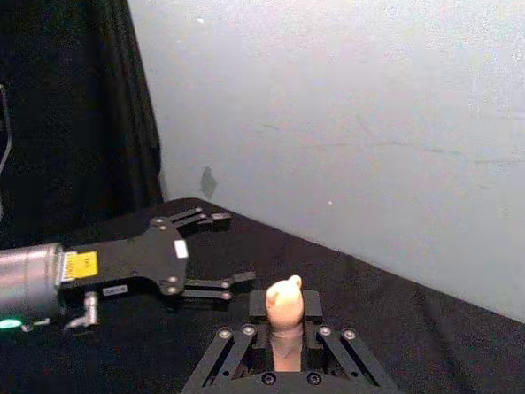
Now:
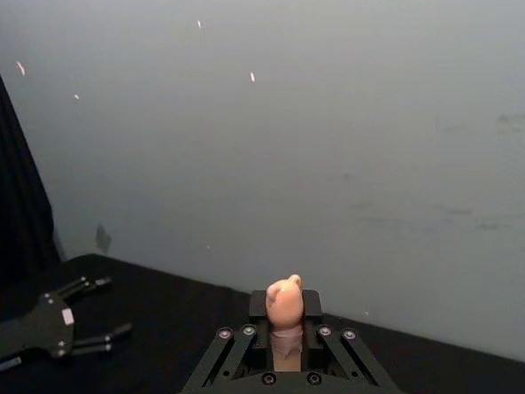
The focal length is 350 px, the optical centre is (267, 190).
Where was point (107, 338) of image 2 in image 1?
[225, 284]
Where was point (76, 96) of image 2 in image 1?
[200, 19]
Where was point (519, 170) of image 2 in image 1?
out of view
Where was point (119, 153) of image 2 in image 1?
[240, 85]
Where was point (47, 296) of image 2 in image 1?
[159, 221]
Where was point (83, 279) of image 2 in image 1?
[198, 210]
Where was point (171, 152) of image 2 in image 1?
[303, 83]
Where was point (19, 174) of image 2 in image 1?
[135, 107]
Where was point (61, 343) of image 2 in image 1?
[172, 279]
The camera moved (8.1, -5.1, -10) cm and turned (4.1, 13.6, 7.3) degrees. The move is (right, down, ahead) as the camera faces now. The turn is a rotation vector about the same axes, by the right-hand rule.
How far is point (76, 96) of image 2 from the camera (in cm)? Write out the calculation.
Same point in image 1: (200, 19)
Lens distortion: small
With the camera's turn undone = (200, 19) rotated by (-4.1, -13.6, -7.3) degrees = (90, 52)
Shift in y = 52 - 96 = -44 px
Pixels from centre = 52 - 190 = -138 px
Depth = (focal length * move down - pixels from centre * move ahead) / shift = (350 * (-5.1) - (-138) * (-10)) / (-44) = (-1785 - 1380) / (-44) = -3165 / (-44) = 71.9 cm
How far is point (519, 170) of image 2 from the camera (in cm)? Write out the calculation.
Same point in image 1: out of view, so can't triangulate
Depth ~ 35.9 cm
